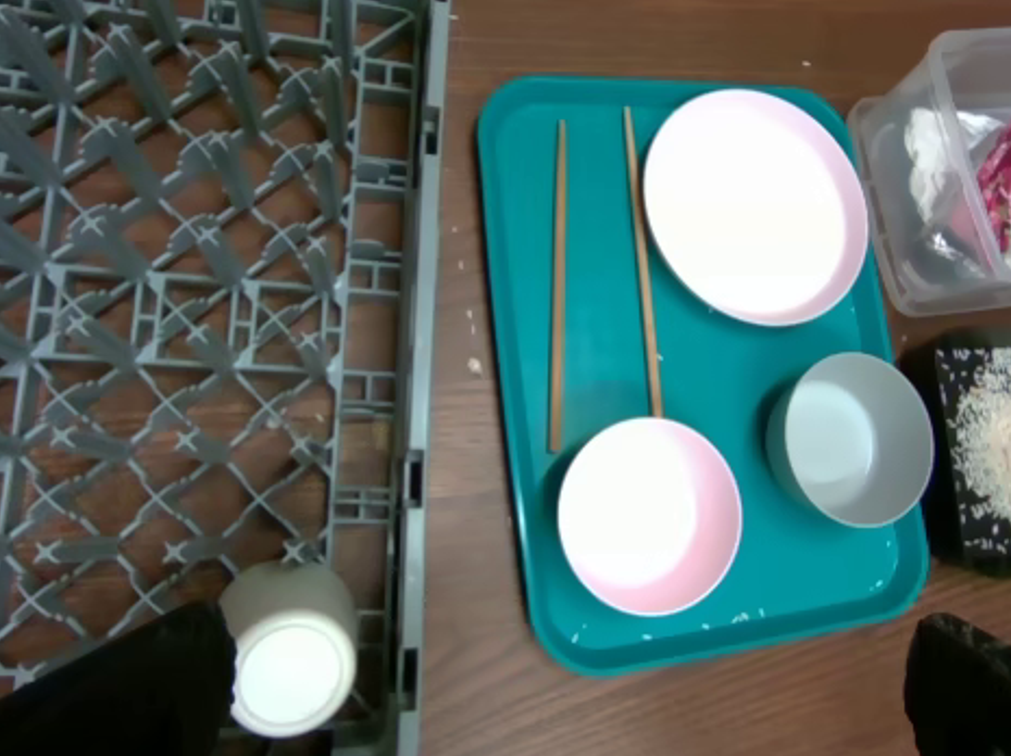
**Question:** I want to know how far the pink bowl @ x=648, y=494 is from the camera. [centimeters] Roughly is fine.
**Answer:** 46 cm

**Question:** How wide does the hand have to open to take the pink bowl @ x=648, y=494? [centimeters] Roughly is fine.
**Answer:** 12 cm

